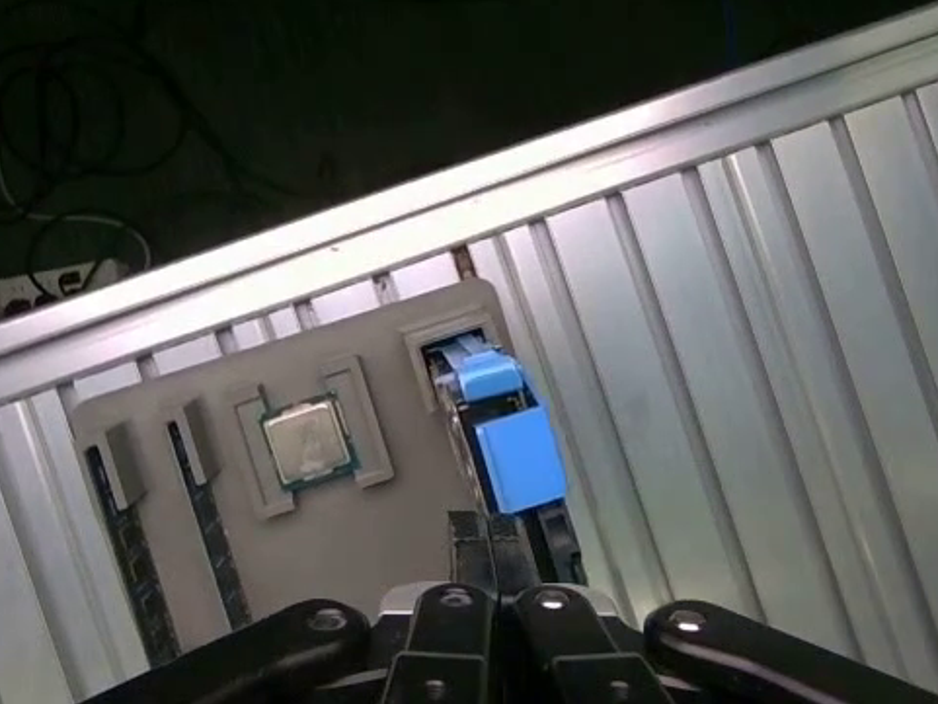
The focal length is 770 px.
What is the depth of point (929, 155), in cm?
38.4
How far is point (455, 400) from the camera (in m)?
0.22
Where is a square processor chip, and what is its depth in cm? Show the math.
Pixel: (305, 447)
Endpoints: (296, 404), (321, 478)
Apparent span = √((321 - 296)² + (478 - 404)²) = 78 px
Physical span ≈ 3.6 cm
Distance from the camera = focal length × physical span / apparent span = 770 × 3.6 / 78 = 35.5 cm
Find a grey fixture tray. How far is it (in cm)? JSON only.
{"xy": [402, 552], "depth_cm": 36.0}
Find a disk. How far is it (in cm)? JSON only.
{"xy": [517, 447], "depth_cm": 21.3}
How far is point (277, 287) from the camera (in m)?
0.37
